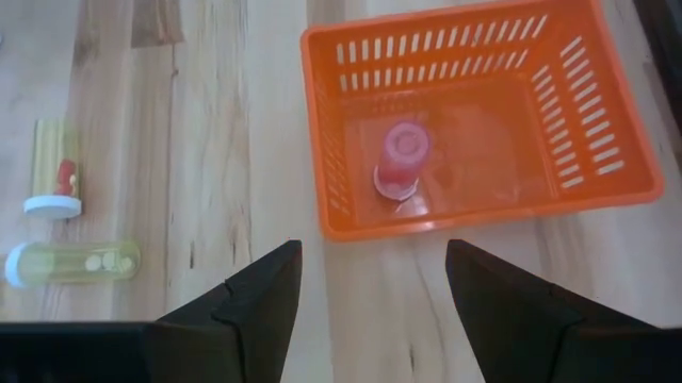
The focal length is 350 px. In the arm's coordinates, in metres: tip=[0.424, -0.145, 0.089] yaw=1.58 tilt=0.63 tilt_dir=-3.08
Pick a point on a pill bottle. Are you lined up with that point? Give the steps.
Pill bottle: at (41, 264)
Spot straight below the gripper: (367, 269)
Offset right in the picture ≈ -0.189 m
Offset up in the picture ≈ 0.002 m
Picture right, in the arm's axes = (cos(yaw), sin(yaw)) = (cos(1.58), sin(1.58)) = (-0.009, 1.000)
Picture up, in the arm's axes = (-sin(yaw), cos(yaw)) = (-1.000, -0.009)
Move = offset right × picture right + offset up × picture up = -0.189 × (-0.009, 1.000) + 0.002 × (-1.000, -0.009) = (0.000, -0.189) m
New position = tip + move = (0.424, -0.145) + (0.000, -0.189) = (0.424, -0.334) m
Distance to move = √(0.000² + (-0.189)²) = 0.189 m
Lined up (within 0.02 m)? 0.189 ≥ 0.02, so no
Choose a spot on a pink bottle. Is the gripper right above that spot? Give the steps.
Pink bottle: at (406, 150)
Spot straight below the gripper: (367, 269)
Offset right in the picture ≈ 0.017 m
Offset up in the picture ≈ 0.049 m
Picture right, in the arm's axes = (cos(yaw), sin(yaw)) = (cos(1.58), sin(1.58)) = (-0.009, 1.000)
Picture up, in the arm's axes = (-sin(yaw), cos(yaw)) = (-1.000, -0.009)
Move = offset right × picture right + offset up × picture up = 0.017 × (-0.009, 1.000) + 0.049 × (-1.000, -0.009) = (-0.049, 0.017) m
New position = tip + move = (0.424, -0.145) + (-0.049, 0.017) = (0.375, -0.128) m
Distance to move = √((-0.049)² + 0.017²) = 0.052 m
Lined up (within 0.02 m)? 0.052 ≥ 0.02, so no
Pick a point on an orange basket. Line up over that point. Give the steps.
Orange basket: at (498, 72)
Spot straight below the gripper: (367, 269)
Offset right in the picture ≈ 0.086 m
Offset up in the picture ≈ 0.122 m
Picture right, in the arm's axes = (cos(yaw), sin(yaw)) = (cos(1.58), sin(1.58)) = (-0.009, 1.000)
Picture up, in the arm's axes = (-sin(yaw), cos(yaw)) = (-1.000, -0.009)
Move = offset right × picture right + offset up × picture up = 0.086 × (-0.009, 1.000) + 0.122 × (-1.000, -0.009) = (-0.123, 0.085) m
New position = tip + move = (0.424, -0.145) + (-0.123, 0.085) = (0.301, -0.060) m
Distance to move = √((-0.123)² + 0.085²) = 0.150 m
Lined up already (within 0.02 m)? 0.150 ≥ 0.02, so no
